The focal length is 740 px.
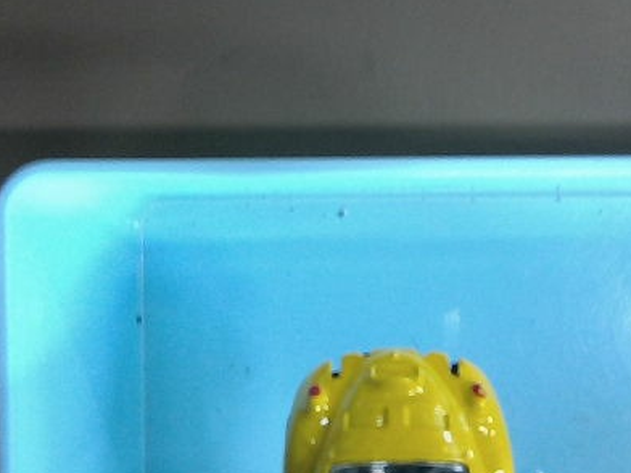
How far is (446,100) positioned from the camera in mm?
289

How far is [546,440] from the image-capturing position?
0.961 ft

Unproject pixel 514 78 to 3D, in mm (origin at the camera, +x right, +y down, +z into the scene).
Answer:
(78, -62, 288)

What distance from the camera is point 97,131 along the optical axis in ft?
0.969

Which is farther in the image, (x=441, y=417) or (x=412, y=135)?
(x=412, y=135)

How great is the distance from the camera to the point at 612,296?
28.9cm

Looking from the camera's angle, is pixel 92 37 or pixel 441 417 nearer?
pixel 441 417

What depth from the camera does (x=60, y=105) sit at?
295mm

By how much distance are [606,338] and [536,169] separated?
0.079 metres

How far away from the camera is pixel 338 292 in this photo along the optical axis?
0.293m

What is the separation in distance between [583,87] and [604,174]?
4.1 cm

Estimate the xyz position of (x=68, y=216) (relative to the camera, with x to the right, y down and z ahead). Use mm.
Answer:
(-79, -7, 240)

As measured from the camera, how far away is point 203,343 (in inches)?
11.65

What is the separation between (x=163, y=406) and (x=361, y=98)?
0.144 meters

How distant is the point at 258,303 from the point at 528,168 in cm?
11.6

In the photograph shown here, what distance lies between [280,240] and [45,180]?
108 mm

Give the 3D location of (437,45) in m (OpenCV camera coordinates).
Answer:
(0.048, -0.075, 0.288)

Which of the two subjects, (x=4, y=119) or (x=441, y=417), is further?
(x=4, y=119)

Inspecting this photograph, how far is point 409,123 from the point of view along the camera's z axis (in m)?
0.290

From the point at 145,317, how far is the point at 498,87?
0.166 m

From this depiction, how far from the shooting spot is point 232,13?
0.290 meters
